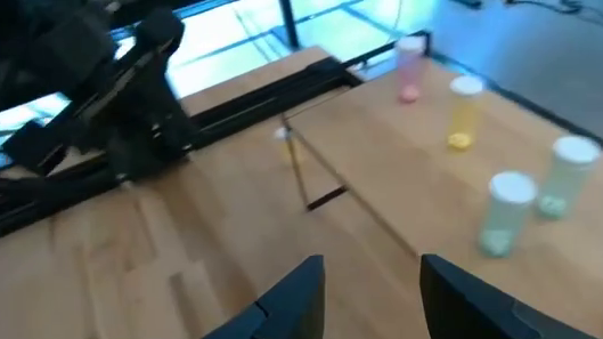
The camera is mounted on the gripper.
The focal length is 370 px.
[request] Is the claim 'the white cap located at (512, 186) is nearer the camera than the pink bottle located at (410, 45)' false?
[reply] No.
[request] Which wording, closer to or farther from, turns 'the pink bottle located at (410, 45) is ___ the lens than the white cap located at (512, 186)' into an incorrect statement?
[reply] Closer to.
[request] If the photo is rotated 180 degrees, on which side of the white cap located at (512, 186) does the pink bottle located at (410, 45) appear, left or right?
[reply] Right.
[request] In a frame centered on the white cap located at (512, 186) with image x pointing right, is the x coordinate of the pink bottle located at (410, 45) negative or positive?
[reply] Negative.
